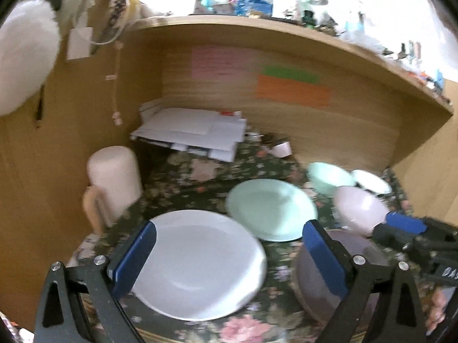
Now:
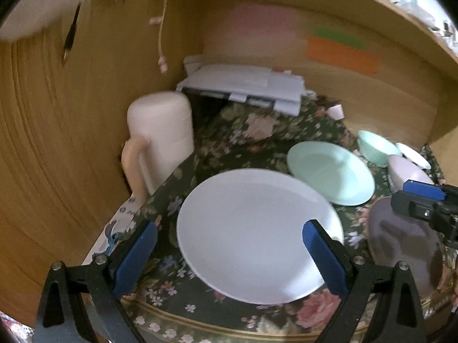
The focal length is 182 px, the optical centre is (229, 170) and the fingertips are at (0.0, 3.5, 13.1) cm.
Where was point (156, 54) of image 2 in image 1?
[111, 109]
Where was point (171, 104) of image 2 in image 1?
[119, 158]
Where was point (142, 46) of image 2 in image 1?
[98, 104]
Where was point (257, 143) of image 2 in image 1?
[202, 184]
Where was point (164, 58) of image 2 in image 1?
[118, 113]
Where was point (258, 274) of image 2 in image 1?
[185, 297]
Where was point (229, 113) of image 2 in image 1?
[175, 159]
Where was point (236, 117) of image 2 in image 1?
[182, 162]
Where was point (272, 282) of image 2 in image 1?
[199, 304]
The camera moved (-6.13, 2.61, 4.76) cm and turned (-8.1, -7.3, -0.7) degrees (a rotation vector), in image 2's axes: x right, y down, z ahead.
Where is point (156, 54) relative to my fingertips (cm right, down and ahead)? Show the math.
Match in image 1: (111, 109)
Lens distortion: too large to triangulate
Estimated depth ~ 21.6 cm
Right of the camera ~ -11.0 cm
Down from the camera ~ -17.4 cm
From the fingertips = (right, down, depth) - fingertips = (-11.0, -17.4, 21.6) - (0.0, 3.5, 13.1) = (-11.0, -20.9, 8.5) cm
Between the fingers? no
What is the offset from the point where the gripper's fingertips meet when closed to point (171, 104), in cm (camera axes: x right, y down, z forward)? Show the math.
Match in image 1: (119, 158)
Lens distortion: too large to triangulate
Estimated depth ~ 18.5 cm
Right of the camera ~ -6.5 cm
Down from the camera ~ -7.3 cm
From the fingertips = (right, down, depth) - fingertips = (-6.5, -7.3, 18.5) - (0.0, 3.5, 13.1) = (-6.5, -10.8, 5.4) cm
Between the fingers? no
